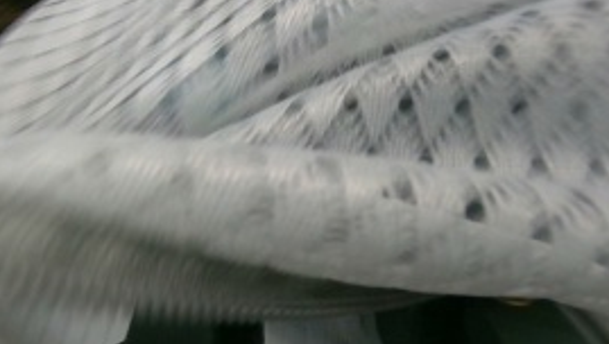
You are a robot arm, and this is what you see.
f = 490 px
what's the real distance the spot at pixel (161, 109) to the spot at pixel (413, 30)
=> I get 1.7 inches.
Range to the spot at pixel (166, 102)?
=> It's about 3.0 inches away.
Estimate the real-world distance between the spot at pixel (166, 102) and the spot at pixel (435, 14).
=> Estimated: 1.8 inches.
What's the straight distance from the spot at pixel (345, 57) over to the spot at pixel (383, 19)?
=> About 0.4 inches apart.
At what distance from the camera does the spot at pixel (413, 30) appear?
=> It's roughly 3.2 inches from the lens.
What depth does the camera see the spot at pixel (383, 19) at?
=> About 3.2 inches from the camera.
